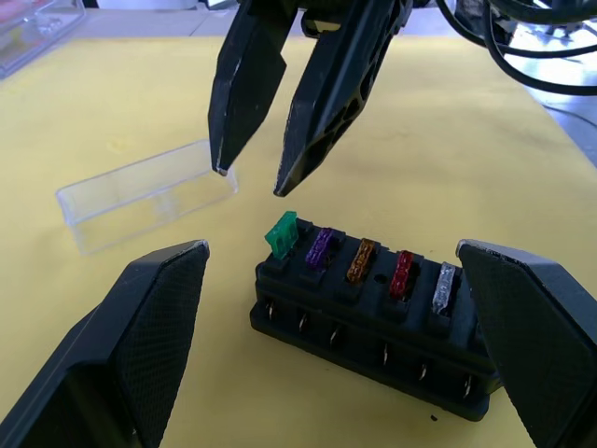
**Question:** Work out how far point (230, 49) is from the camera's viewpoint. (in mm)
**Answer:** Depth: 132 millimetres.

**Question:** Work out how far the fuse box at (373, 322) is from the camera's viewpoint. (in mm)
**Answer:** Depth: 136 millimetres.

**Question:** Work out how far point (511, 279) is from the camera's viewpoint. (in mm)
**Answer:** Depth: 78 millimetres.

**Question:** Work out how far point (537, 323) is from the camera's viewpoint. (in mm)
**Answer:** Depth: 69 millimetres.

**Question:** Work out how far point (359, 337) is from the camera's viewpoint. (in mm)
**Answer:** Depth: 147 millimetres.

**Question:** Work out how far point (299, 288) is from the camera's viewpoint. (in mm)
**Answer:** Depth: 144 millimetres.

